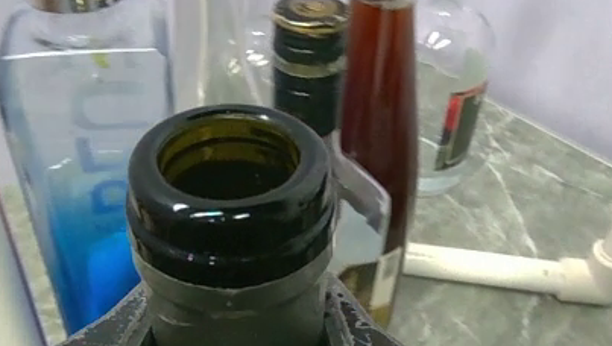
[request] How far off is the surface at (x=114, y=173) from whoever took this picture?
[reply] 0.248 meters
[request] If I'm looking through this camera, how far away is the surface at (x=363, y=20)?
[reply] 0.323 meters
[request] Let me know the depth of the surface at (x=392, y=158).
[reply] 0.360 meters
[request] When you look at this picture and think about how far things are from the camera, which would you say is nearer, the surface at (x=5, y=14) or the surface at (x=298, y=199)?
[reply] the surface at (x=298, y=199)
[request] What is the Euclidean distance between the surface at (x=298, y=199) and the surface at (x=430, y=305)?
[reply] 0.434 meters
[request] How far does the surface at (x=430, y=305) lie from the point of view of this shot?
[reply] 0.500 meters
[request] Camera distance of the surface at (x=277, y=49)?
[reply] 0.250 meters
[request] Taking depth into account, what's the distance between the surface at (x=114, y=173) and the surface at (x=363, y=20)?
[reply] 0.146 meters
